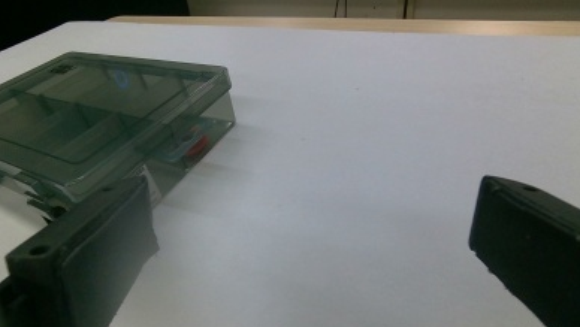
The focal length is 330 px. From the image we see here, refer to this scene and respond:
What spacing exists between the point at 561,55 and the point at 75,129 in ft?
1.263

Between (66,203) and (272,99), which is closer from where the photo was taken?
(66,203)

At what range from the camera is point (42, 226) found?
0.199m

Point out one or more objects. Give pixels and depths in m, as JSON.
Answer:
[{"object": "box", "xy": [100, 123], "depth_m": 0.209}]

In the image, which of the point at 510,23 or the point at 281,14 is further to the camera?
the point at 281,14

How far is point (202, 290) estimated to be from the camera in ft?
0.503

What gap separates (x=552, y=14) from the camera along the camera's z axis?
3.908 ft

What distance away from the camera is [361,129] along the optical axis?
236 mm

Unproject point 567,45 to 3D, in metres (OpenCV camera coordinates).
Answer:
(0.241, -0.103, 0.289)

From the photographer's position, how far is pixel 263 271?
0.158 m

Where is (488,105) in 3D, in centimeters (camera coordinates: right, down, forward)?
(14.3, -4.2, 23.8)

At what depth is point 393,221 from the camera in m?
0.171

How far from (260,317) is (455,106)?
20.0cm

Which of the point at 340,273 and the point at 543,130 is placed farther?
the point at 543,130

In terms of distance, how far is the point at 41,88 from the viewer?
0.956ft

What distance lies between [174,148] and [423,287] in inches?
6.16

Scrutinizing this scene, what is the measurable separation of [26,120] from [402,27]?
413 mm

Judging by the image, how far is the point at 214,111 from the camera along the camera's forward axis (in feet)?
0.748
